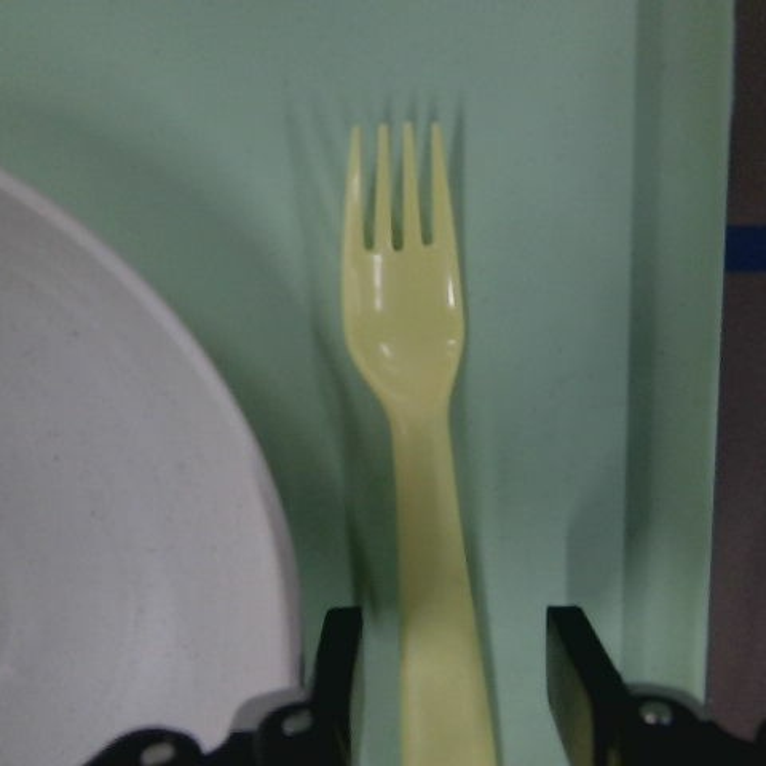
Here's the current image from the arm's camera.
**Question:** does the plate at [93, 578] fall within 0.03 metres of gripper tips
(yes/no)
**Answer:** No.

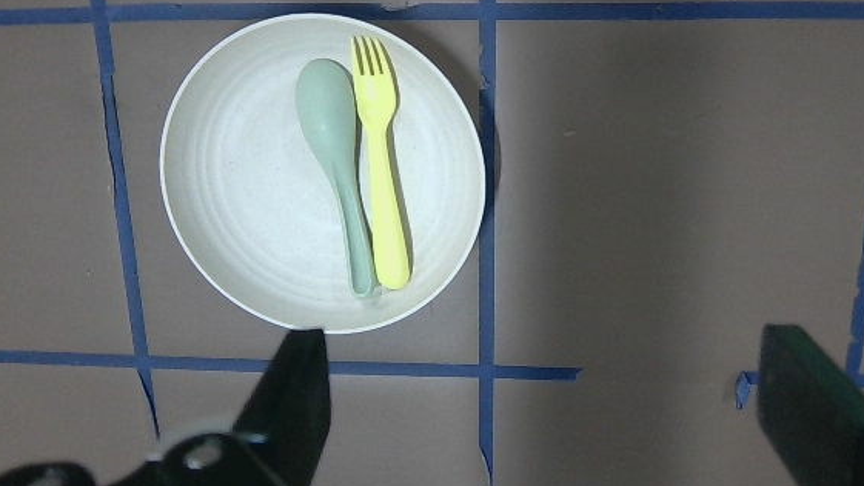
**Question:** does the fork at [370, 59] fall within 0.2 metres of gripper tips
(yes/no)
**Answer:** No.

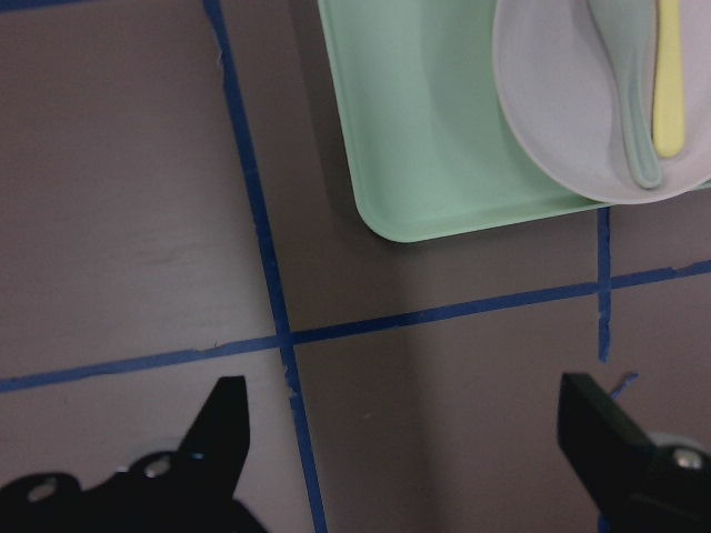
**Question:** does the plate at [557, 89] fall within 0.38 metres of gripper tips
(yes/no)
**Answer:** Yes.

